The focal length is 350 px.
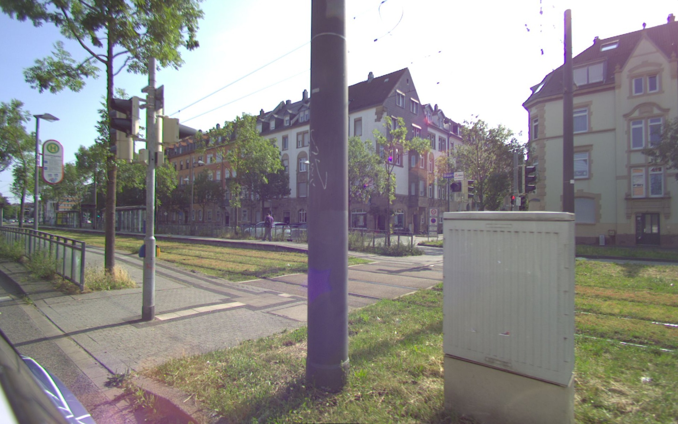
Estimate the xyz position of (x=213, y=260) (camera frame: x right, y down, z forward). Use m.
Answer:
(-4.82, 1.93, 14.14)

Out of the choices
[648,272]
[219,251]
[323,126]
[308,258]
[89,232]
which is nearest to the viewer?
[323,126]

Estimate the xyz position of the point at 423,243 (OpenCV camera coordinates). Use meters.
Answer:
(6.76, 2.40, 26.56)

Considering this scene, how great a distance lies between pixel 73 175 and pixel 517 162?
52.4m

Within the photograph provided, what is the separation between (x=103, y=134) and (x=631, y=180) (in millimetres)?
32764

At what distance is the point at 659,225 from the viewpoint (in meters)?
25.0

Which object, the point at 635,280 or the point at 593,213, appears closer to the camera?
the point at 593,213

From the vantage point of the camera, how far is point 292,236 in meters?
24.1

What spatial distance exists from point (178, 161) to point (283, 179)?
44.8 meters

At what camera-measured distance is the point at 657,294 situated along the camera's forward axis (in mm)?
7383

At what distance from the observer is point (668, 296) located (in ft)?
23.3

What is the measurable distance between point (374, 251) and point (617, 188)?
73.0 feet

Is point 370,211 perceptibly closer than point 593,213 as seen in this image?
No

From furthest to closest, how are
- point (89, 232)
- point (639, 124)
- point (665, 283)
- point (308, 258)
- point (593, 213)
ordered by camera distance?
point (89, 232) → point (639, 124) → point (308, 258) → point (665, 283) → point (593, 213)

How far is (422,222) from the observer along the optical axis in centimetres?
4820

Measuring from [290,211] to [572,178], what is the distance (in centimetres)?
4226

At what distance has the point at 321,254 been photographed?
1533cm

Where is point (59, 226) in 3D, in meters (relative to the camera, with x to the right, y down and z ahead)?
(-44.05, 2.44, 56.59)

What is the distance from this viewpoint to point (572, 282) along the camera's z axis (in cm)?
877

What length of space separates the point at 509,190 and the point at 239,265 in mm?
17759

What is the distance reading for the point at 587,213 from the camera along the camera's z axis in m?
1.95

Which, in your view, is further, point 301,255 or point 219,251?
point 219,251

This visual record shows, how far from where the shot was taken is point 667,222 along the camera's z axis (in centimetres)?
2462
